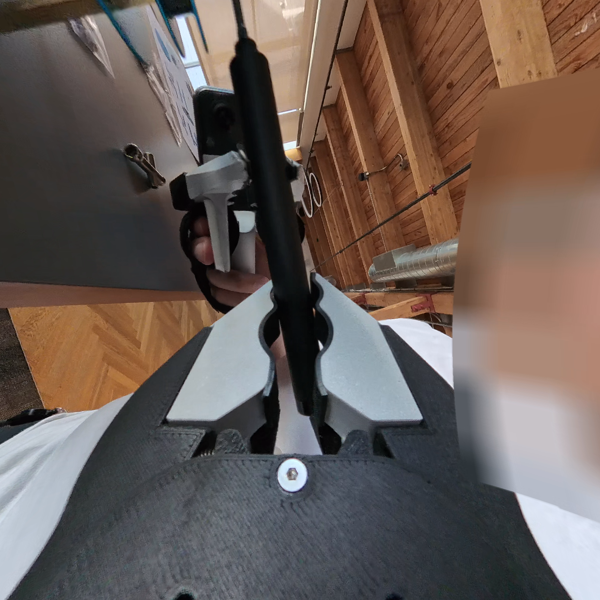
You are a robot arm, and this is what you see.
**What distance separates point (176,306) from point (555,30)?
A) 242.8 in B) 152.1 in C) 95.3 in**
B

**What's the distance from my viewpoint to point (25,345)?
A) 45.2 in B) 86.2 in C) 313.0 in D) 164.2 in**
A

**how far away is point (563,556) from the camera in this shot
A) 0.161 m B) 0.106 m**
A

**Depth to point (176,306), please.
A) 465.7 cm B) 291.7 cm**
B

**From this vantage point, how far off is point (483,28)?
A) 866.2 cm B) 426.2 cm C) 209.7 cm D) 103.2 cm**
C

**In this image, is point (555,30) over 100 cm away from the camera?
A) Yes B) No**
A

